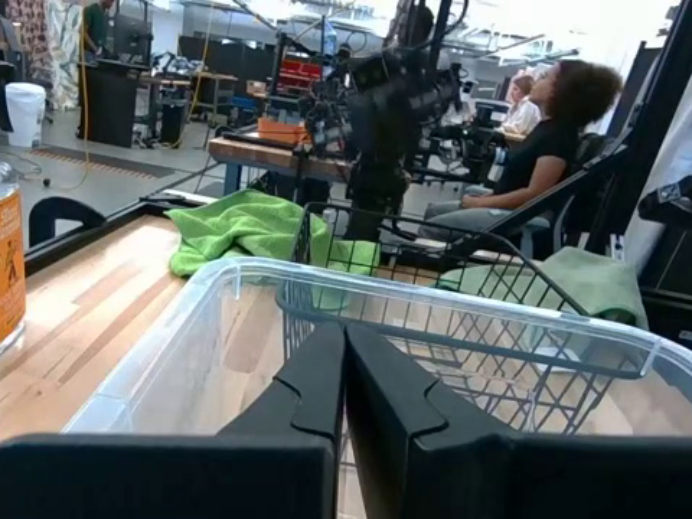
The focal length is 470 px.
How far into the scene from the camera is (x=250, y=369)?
0.892ft

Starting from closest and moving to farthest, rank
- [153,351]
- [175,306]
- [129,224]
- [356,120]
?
[153,351]
[175,306]
[356,120]
[129,224]

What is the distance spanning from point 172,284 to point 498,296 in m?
0.435

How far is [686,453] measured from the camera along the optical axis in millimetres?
38

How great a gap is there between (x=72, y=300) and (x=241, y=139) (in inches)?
62.14

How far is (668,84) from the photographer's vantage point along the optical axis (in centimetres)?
68.4

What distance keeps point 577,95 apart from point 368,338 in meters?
2.396

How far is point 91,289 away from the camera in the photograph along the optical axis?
0.502 metres

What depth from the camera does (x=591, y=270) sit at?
0.591 meters

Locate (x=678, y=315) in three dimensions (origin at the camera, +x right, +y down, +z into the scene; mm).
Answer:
(525, 89, 785)

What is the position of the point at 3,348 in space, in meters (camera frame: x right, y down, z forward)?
(-0.284, 0.073, 0.359)

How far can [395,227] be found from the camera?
0.778 metres

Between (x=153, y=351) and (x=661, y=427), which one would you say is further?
(x=661, y=427)

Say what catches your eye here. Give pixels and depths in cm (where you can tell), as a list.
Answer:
- tub (417,325): 26.6 cm
- basket (476,312): 26.4 cm
- seated person (554,130)

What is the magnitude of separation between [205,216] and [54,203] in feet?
0.706

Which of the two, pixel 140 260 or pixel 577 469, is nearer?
pixel 577 469

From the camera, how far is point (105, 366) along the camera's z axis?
384 millimetres

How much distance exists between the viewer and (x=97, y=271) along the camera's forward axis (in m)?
0.548
